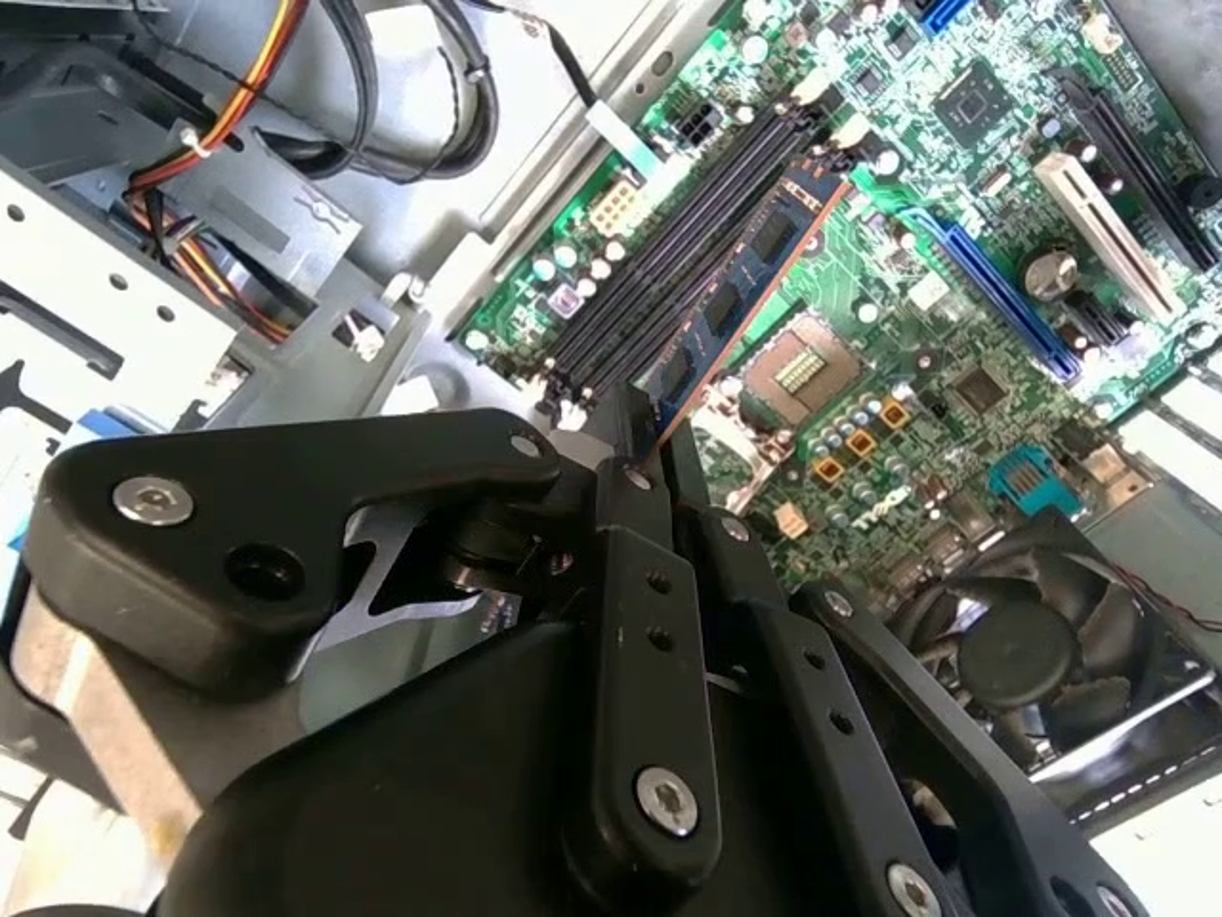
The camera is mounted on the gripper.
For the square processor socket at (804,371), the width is 3.9 centimetres.
